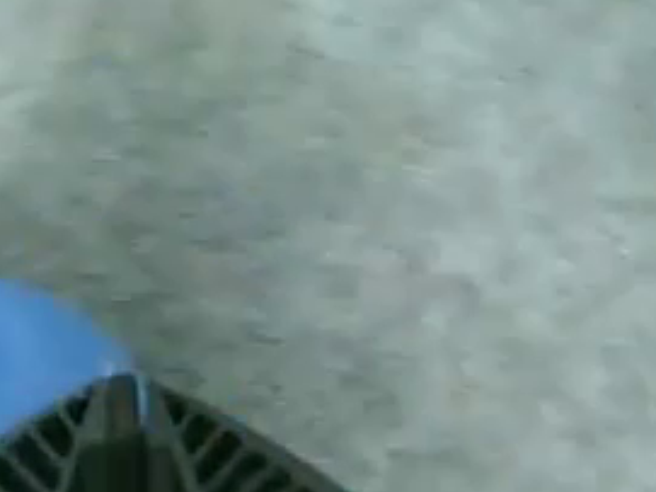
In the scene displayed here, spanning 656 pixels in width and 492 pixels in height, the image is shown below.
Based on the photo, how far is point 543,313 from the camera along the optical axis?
0.872 ft

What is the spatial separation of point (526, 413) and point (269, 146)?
9.0cm

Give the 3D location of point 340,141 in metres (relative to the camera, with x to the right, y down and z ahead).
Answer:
(0.003, -0.026, 0.277)

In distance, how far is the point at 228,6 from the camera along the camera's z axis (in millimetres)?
285

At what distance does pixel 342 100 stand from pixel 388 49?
0.017 m

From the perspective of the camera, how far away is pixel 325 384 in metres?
0.269

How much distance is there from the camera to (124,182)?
281mm

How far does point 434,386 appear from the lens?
0.874 ft

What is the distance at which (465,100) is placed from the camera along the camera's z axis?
274 millimetres

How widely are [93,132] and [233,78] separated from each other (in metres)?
0.040

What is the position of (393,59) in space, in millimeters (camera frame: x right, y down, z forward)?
(16, -47, 278)

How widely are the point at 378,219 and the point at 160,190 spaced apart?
0.057 metres

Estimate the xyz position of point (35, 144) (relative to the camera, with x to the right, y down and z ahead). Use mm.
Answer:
(-78, -27, 285)

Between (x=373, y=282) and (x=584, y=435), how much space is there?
5.9cm

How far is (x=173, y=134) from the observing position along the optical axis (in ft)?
0.924

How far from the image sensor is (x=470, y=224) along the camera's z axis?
0.270 metres

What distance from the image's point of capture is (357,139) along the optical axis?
0.906ft

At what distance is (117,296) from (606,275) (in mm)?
120
